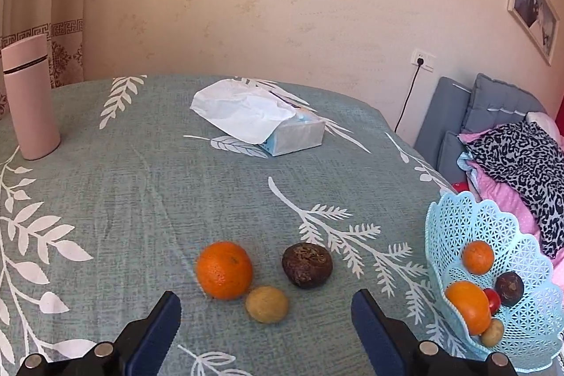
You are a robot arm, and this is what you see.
From the lens, the dark wrinkled fruit at (306, 264) is about 19 centimeters away.
The physical width of the small yellow-brown fruit at (267, 303) comes out to 3 centimeters.
In the comparison between the tissue pack at (299, 132) and the small yellow-brown fruit at (267, 303), the closer to the camera is the small yellow-brown fruit.
The depth of the basket is 26 centimeters.
Width-wise, the dark wrinkled fruit at (306, 264) comes in at 4 centimeters.
